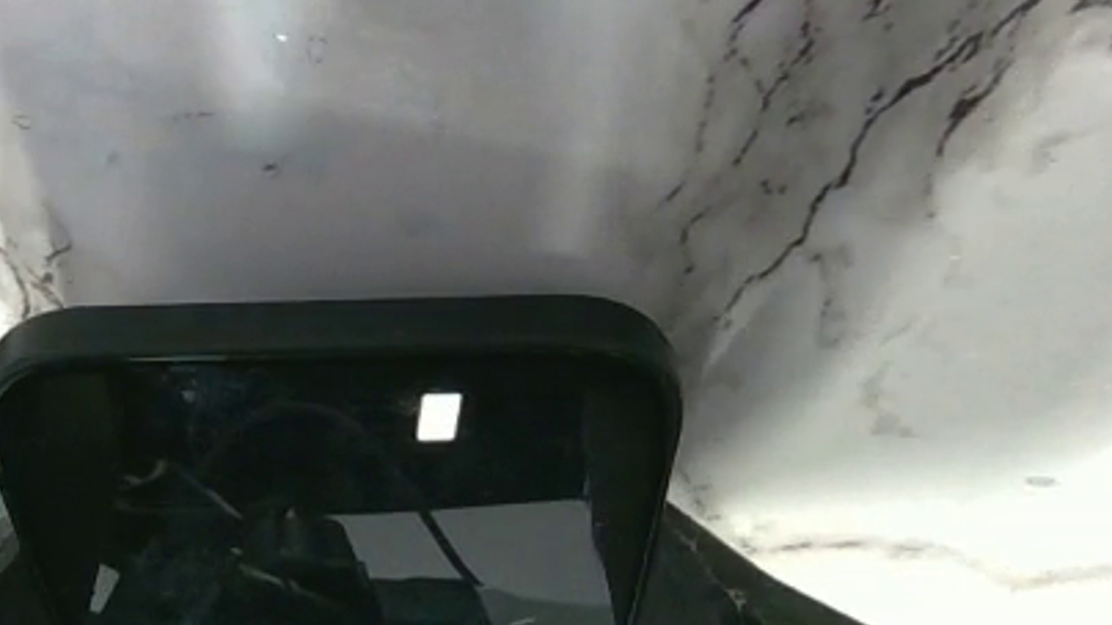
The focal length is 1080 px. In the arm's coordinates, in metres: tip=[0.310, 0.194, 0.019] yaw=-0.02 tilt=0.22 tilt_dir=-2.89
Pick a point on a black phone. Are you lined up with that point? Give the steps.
Black phone: pixel (334, 538)
Spot straight below the gripper: (356, 520)
Error right in the image ≈ 0.001 m
Error up in the image ≈ 0.015 m
Image right, in the arm's axes = (cos(yaw), sin(yaw)) = (cos(-0.02), sin(-0.02)) = (1.000, -0.020)
Image up, in the arm's axes = (-sin(yaw), cos(yaw)) = (0.020, 1.000)
Move = error right × image right + error up × image up = 0.001 × (1.000, -0.020) + 0.015 × (0.020, 1.000) = (0.001, 0.015) m
Target = tip + move = (0.310, 0.194) + (0.001, 0.015) = (0.311, 0.209) m
Distance to move = √(0.001² + 0.015²) = 0.015 m
Lined up (within 0.02 m)? 0.015 < 0.02, so yes
